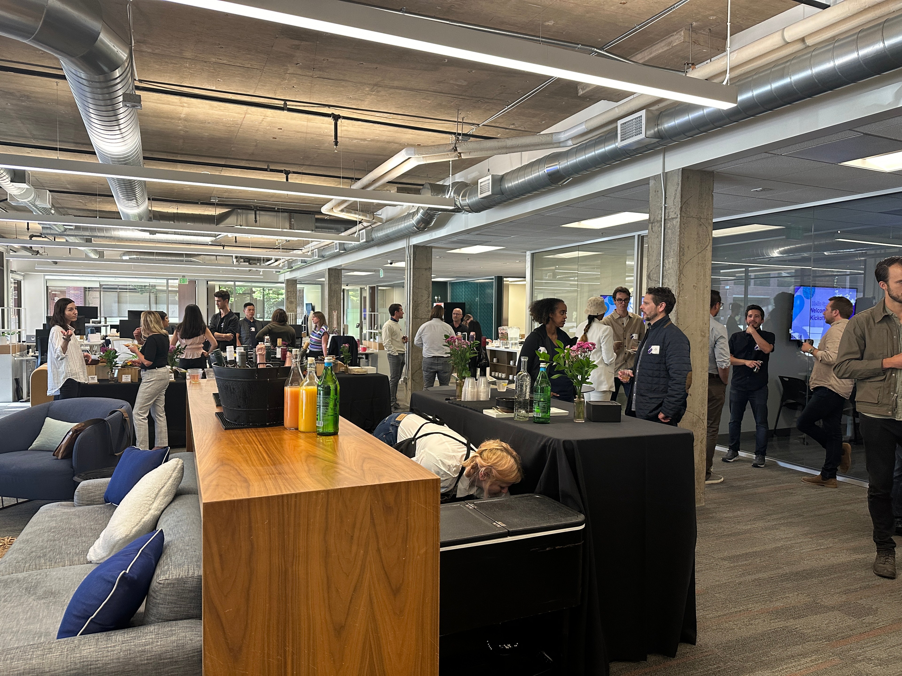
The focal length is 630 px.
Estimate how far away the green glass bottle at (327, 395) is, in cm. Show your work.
Edges: (329, 356), (327, 435)
Actual size ≈ 26.1 cm
Apparent size = √((329 - 327)² + (435 - 356)²) = 79 px
Distance = focal length · actual size / apparent size = 630 · 26.1 / 79 = 208.1 cm
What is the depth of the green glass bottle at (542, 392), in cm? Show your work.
Edges: (541, 362), (541, 423)
Actual size ≈ 28.6 cm
Apparent size = 423 - 362 = 61 px
Distance = focal length · actual size / apparent size = 630 · 28.6 / 61 = 295.4 cm
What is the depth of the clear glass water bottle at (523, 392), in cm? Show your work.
Edges: (523, 356), (522, 421)
Actual size ≈ 31.4 cm
Apparent size = √((523 - 522)² + (421 - 356)²) = 65 px
Distance = focal length · actual size / apparent size = 630 · 31.4 / 65 = 304.3 cm
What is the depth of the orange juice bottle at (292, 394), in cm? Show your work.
Edges: (297, 349), (288, 428)
Actual size ≈ 27.6 cm
Apparent size = √((297 - 288)² + (428 - 349)²) = 80 px
Distance = focal length · actual size / apparent size = 630 · 27.6 / 80 = 217.3 cm
